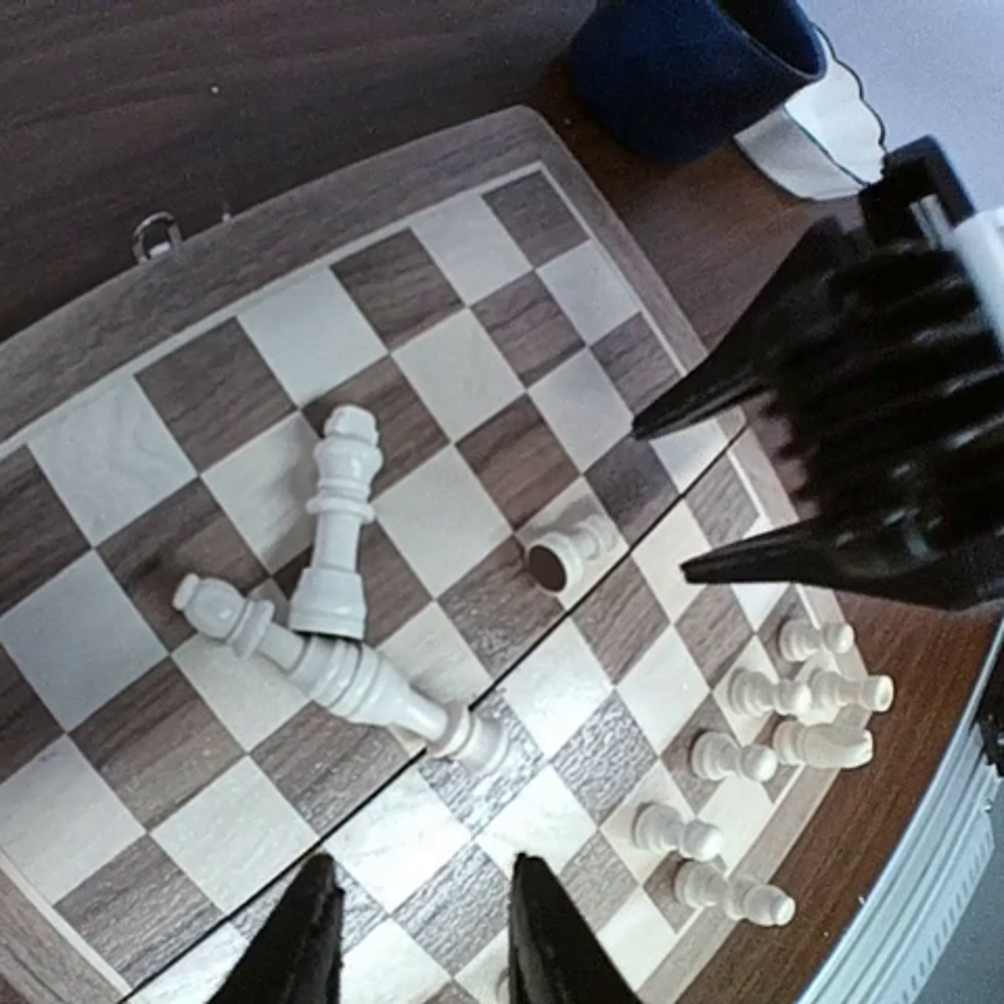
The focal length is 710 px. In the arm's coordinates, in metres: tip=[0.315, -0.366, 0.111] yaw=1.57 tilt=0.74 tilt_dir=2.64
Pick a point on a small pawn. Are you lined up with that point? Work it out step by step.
Small pawn: at (664, 831)
Going straight down, the gripper lands at: (304, 799)
Offset right in the image ≈ 0.106 m
Offset up in the image ≈ -0.019 m
Image right, in the arm's axes = (cos(yaw), sin(yaw)) = (cos(1.57), sin(1.57)) = (0.001, 1.000)
Image up, in the arm's axes = (-sin(yaw), cos(yaw)) = (-1.000, 0.001)
Move = offset right * image right + offset up * image up = 0.106 * (0.001, 1.000) + (-0.019) * (-1.000, 0.001) = (0.019, 0.106) m
New position = tip + move = (0.315, -0.366) + (0.019, 0.106) = (0.334, -0.260) m
Distance to move = sqrt(0.019^2 + 0.106^2) = 0.108 m
Lined up (within 0.02 m)? 0.108 >= 0.02, so no
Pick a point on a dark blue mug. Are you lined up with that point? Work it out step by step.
Dark blue mug: at (674, 74)
Going straight down, the gripper lands at: (304, 799)
Offset right in the image ≈ 0.123 m
Offset up in the image ≈ 0.252 m
Image right, in the arm's axes = (cos(yaw), sin(yaw)) = (cos(1.57), sin(1.57)) = (0.001, 1.000)
Image up, in the arm's axes = (-sin(yaw), cos(yaw)) = (-1.000, 0.001)
Move = offset right * image right + offset up * image up = 0.123 * (0.001, 1.000) + 0.252 * (-1.000, 0.001) = (-0.252, 0.123) m
New position = tip + move = (0.315, -0.366) + (-0.252, 0.123) = (0.063, -0.243) m
Distance to move = sqrt((-0.252)^2 + 0.123^2) = 0.280 m
Lined up (within 0.02 m)? 0.280 >= 0.02, so no
